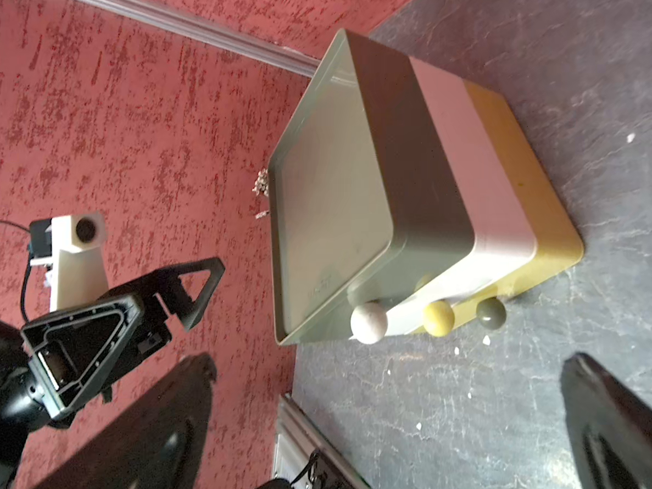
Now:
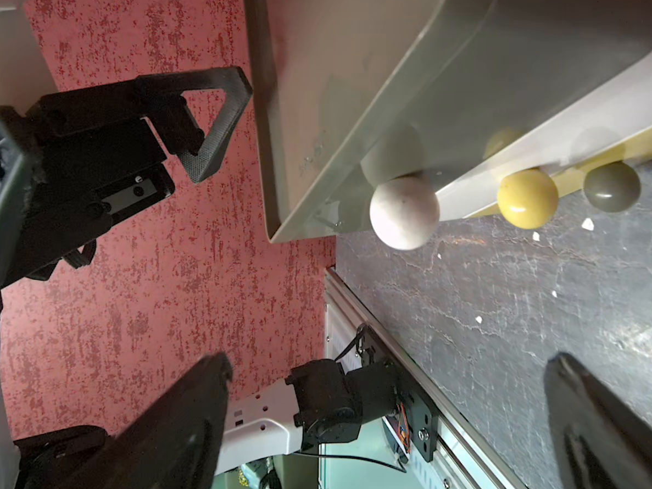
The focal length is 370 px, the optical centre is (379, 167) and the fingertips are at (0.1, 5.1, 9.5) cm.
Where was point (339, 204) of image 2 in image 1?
[330, 320]
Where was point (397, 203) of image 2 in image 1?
[366, 316]
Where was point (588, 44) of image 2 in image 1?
[444, 252]
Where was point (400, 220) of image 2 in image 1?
[368, 325]
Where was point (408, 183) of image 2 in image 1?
[372, 305]
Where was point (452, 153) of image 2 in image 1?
[397, 289]
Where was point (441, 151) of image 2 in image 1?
[391, 288]
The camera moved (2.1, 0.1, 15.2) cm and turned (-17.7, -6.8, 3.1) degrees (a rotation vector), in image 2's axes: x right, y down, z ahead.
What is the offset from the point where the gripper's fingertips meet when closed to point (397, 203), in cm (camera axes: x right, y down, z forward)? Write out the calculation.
Match in image 1: (366, 316)
Lens distortion: small
Corrected for the turn = (366, 316) rotated by (17.7, 6.8, -3.1) degrees = (414, 194)
Disparity in x = 414 - 397 = 17 px
Pixels from centre = 414 - 379 = 35 px
Depth = (focal length * move right - pixels from centre * move ahead) / disparity = (370 * 2.1 - 35 * 15.2) / 17 = (777 - 532) / 17 = 245 / 17 = 14.4 cm
Right of the camera = (x - centre x) * depth / focal length = (397 - 379) * 14.4 / 370 = 0.7 cm
Down from the camera = (y - centre y) * depth / focal length = (203 - 167) * 14.4 / 370 = 1.4 cm
From the fingertips = (right, down, depth) - fingertips = (0.7, 1.4, 14.4) - (0.1, 5.1, 9.5) = (0.6, -3.7, 4.9) cm
Would the fingertips close on that exact spot? no
